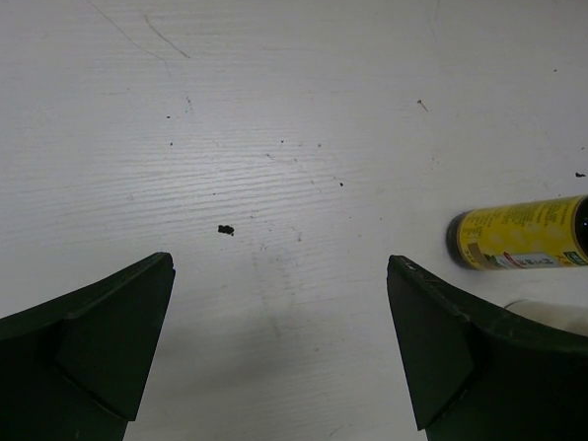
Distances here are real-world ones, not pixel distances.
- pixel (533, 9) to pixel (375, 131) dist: 19.1 cm
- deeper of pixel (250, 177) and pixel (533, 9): pixel (533, 9)
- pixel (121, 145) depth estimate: 24.2 cm
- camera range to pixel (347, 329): 26.2 cm
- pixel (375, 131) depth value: 28.2 cm
